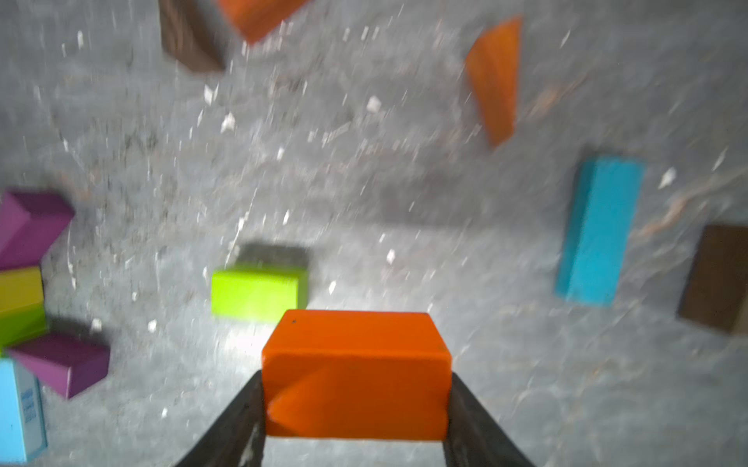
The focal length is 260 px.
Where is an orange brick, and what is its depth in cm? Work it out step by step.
Position in the image: (357, 370)
Edges: (262, 372), (451, 377)
Span in pixels = sqrt((451 - 262)**2 + (377 - 372)**2) = 189 px
Real span ~ 6.2 cm
Depth = focal length * real span / span in pixels = 260 * 6.2 / 189 = 8.5 cm
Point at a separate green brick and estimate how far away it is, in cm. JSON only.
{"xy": [253, 292], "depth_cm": 17.9}
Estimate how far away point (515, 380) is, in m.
0.200
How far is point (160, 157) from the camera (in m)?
0.207
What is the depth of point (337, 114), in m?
0.194
